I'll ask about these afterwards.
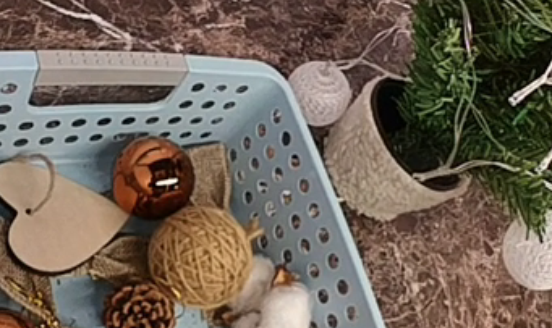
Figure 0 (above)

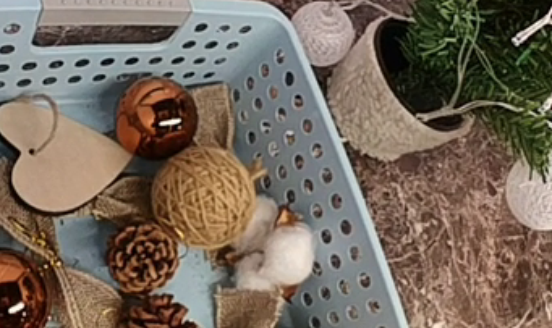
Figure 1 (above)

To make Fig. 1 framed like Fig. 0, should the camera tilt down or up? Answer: up
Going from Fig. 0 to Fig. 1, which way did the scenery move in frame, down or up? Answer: up
